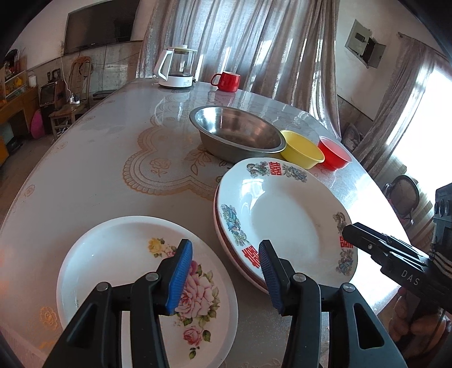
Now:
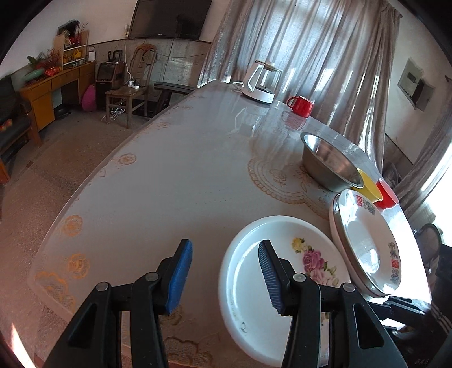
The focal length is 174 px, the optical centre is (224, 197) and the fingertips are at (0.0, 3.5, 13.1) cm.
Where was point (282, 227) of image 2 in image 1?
[125, 229]
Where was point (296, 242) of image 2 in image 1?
[154, 243]
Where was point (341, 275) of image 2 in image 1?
[220, 283]
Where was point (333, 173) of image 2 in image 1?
[226, 144]
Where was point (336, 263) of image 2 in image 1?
[210, 267]
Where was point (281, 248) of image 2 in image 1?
[130, 255]
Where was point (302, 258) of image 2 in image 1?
[160, 262]
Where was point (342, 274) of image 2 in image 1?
[221, 281]
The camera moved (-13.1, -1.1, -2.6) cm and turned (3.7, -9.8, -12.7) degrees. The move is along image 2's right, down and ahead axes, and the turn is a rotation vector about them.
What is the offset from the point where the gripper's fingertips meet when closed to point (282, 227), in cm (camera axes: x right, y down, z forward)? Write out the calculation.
Same point in image 1: (125, 229)
Lens distortion: too large to triangulate
Estimated depth: about 17.4 cm
Right of the camera: about 6.1 cm
Down from the camera: about 3.1 cm
Offset = (right, down, depth) - fingertips = (6.1, 3.1, 17.4) - (0.0, 3.5, 13.1) = (6.1, -0.4, 4.3) cm
Is that point where the fingertips would close? no
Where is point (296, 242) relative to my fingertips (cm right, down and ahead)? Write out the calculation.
Same point in image 1: (154, 243)
Lens distortion: too large to triangulate
Estimated depth: about 18.0 cm
Right of the camera: about 8.0 cm
Down from the camera: about 5.0 cm
Offset = (right, down, depth) - fingertips = (8.0, 5.0, 18.0) - (0.0, 3.5, 13.1) = (8.0, 1.5, 4.9) cm
Is that point where the fingertips would close? no
